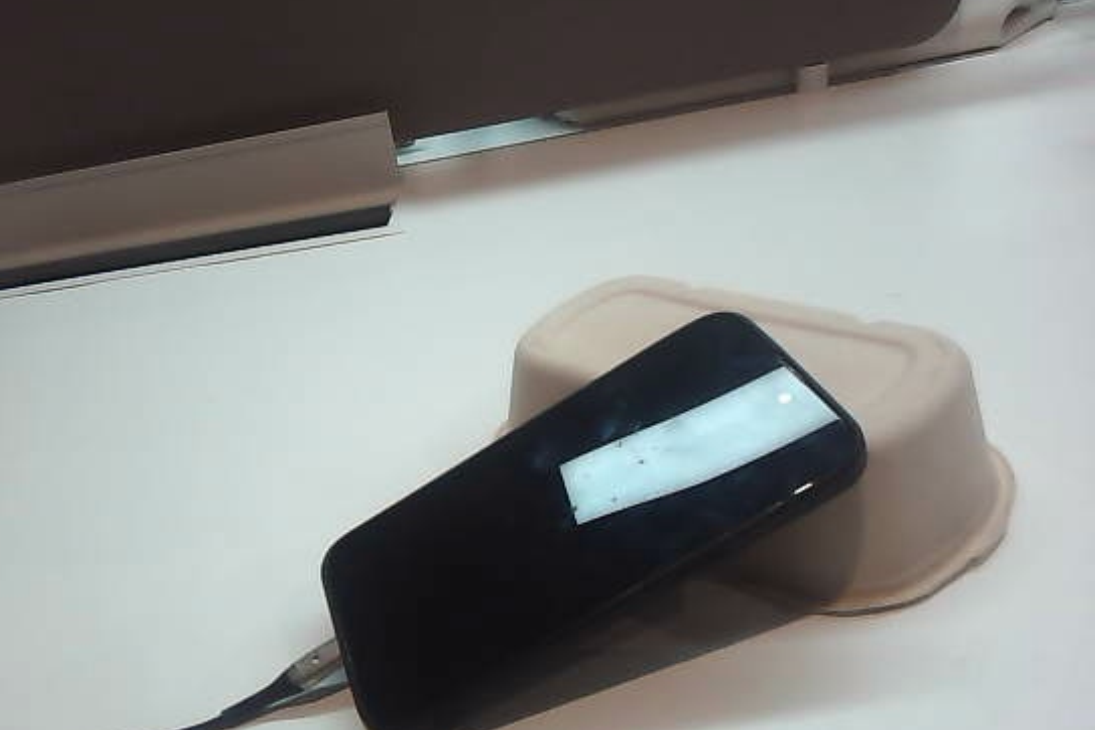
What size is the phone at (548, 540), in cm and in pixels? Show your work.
Actual span ≈ 16.1 cm
Edge pixels: (347, 669), (808, 375)
Span in pixels = √((808 − 347)² + (669 − 375)²) = 547 px
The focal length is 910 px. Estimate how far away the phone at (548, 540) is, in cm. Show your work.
Depth = focal length × actual span / span in pixels = 910 × 16.1 / 547 = 26.8 cm
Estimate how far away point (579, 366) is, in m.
0.328
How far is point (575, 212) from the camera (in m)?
0.593
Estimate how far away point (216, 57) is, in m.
0.700
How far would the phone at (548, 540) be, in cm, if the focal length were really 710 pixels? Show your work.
Depth = focal length × actual span / span in pixels = 710 × 16.1 / 547 = 20.9 cm
